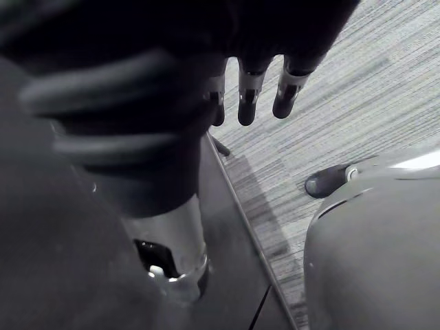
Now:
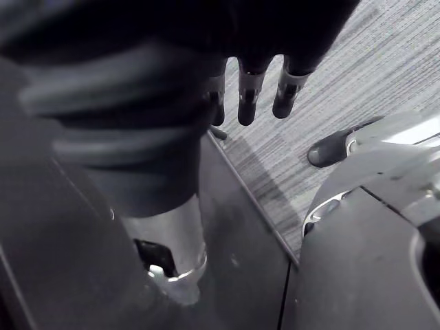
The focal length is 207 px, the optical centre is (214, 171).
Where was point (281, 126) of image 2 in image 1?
[283, 152]
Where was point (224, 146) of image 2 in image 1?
[225, 162]
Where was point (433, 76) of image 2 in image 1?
[435, 127]
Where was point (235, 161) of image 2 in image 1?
[233, 179]
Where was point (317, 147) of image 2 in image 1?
[315, 177]
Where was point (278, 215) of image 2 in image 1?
[267, 239]
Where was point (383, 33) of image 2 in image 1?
[391, 81]
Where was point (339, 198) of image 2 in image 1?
hidden
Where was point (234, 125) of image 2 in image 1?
[239, 144]
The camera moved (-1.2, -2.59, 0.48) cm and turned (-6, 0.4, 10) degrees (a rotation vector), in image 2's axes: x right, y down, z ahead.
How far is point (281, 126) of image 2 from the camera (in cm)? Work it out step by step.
Same point in image 1: (283, 152)
Lens distortion: small
With the camera's turn undone = (283, 152) rotated by (6, -0.4, -10) degrees = (276, 118)
Disparity in y = 118 - 126 = -8 px, too small to triangulate
Estimated depth: about 62.8 cm
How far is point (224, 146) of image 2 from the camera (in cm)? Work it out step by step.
Same point in image 1: (225, 162)
Lens distortion: small
With the camera's turn undone = (225, 162) rotated by (6, -0.4, -10) degrees = (220, 139)
Disparity in y = 139 - 146 = -7 px, too small to triangulate
Estimated depth: about 70.7 cm
